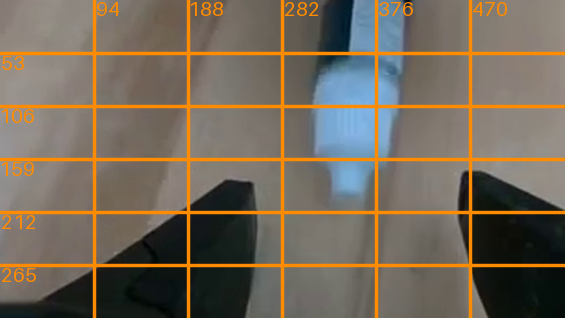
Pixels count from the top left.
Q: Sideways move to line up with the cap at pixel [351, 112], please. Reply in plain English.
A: The left/right displacement of the cap at pixel [351, 112] relative to the tool tip is 0.2 cm to the left.
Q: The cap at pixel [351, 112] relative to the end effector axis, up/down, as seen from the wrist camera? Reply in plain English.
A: The TCP, moving up or down in the tool frame to center on the cap at pixel [351, 112], needs to go 1.4 cm up.
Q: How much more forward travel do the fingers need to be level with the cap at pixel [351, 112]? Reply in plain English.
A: The axial distance from the jaws to the cap at pixel [351, 112] is 0.7 cm.
